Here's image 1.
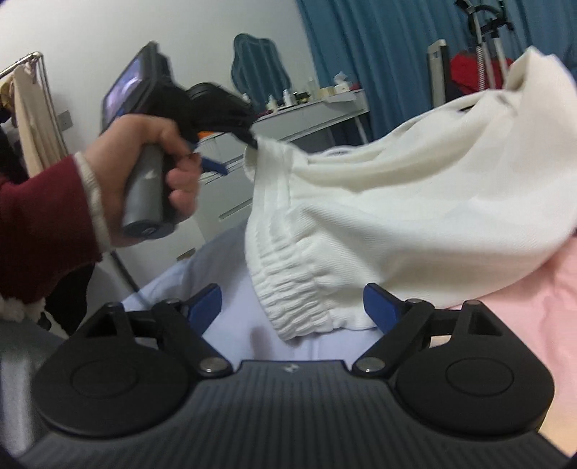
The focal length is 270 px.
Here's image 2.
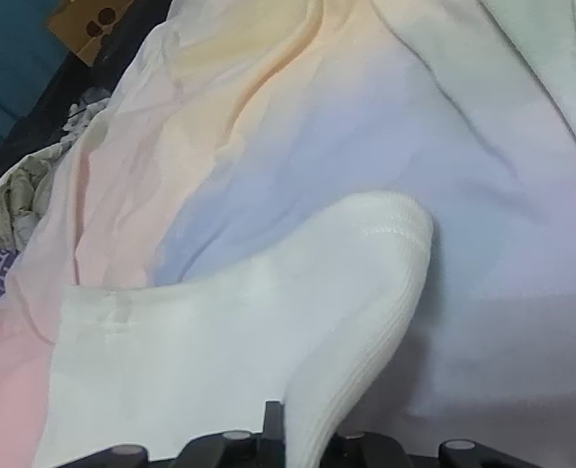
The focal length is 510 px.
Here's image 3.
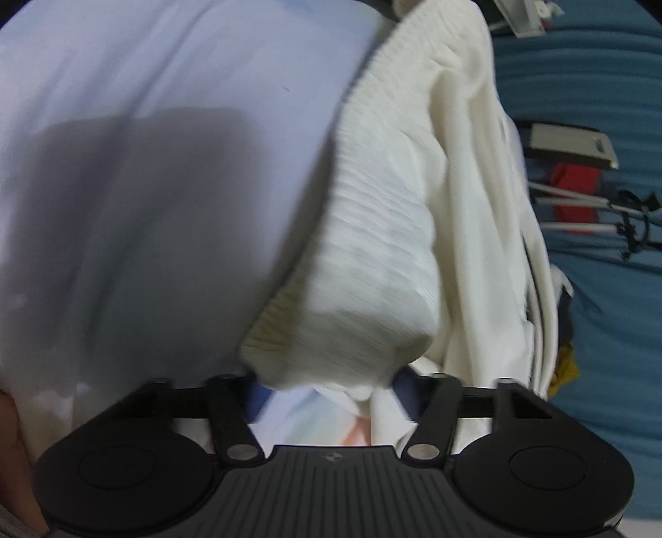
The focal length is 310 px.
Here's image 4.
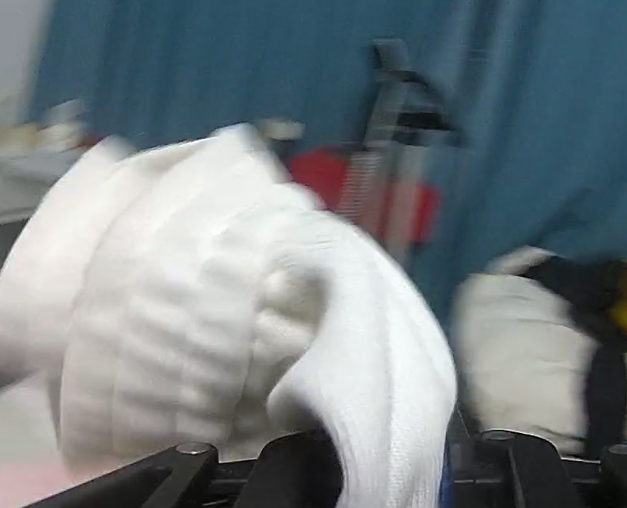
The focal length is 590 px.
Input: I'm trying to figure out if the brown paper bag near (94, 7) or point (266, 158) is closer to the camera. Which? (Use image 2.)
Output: Point (266, 158).
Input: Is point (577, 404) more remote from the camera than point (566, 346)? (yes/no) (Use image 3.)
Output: Yes.
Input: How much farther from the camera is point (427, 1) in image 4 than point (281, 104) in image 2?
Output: 3.8 feet.
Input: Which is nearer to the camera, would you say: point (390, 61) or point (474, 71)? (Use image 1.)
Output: Point (474, 71).
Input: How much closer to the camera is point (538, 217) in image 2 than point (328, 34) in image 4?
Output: 4.5 feet.
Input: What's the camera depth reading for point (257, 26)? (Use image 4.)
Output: 5.2 feet.
